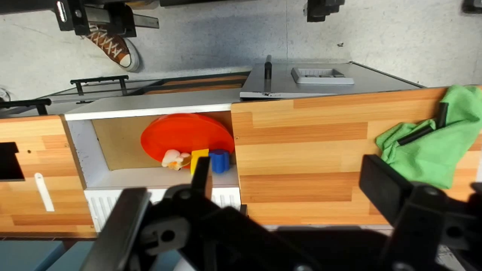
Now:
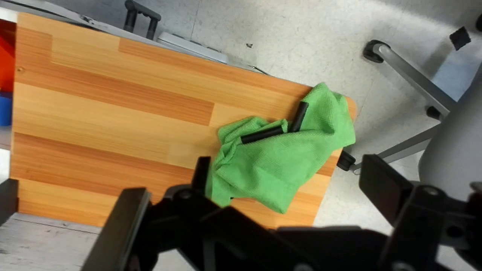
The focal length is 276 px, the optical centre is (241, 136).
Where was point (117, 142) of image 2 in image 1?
[303, 166]
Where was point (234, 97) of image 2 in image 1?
[382, 113]
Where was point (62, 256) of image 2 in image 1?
hidden
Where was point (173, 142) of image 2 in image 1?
[342, 156]
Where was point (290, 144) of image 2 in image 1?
[442, 137]
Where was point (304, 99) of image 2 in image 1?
[443, 100]
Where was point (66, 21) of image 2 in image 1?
[257, 100]
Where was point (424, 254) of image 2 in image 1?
on the gripper
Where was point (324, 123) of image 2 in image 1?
[467, 114]
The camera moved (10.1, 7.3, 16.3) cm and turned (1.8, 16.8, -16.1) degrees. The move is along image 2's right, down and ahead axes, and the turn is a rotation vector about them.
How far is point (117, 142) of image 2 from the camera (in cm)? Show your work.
Match in image 1: (303, 166)
Lens distortion: small
Corrected for the turn = (303, 166) rotated by (-1.8, -16.8, 16.1) degrees = (210, 179)
Disparity in x = 210 - 117 = 93 px
Pixels from centre = 210 - 241 = -31 px
Depth = (focal length * move right - pixels from centre * move ahead) / disparity = (276 * 10.1 - (-31) * 16.3) / 93 = (2787.6 - (-505.3)) / 93 = 3292.9 / 93 = 35.4 cm
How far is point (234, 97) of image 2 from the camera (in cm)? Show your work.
Match in image 1: (382, 113)
Lens distortion: small
Corrected for the turn = (382, 113) rotated by (-1.8, -16.8, 16.1) degrees = (291, 149)
Disparity in x = 291 - 234 = 57 px
Pixels from centre = 291 - 241 = 50 px
Depth = (focal length * move right - pixels from centre * move ahead) / disparity = (276 * 10.1 - 50 * 16.3) / 57 = (2787.6 - 815) / 57 = 1972.6 / 57 = 34.6 cm
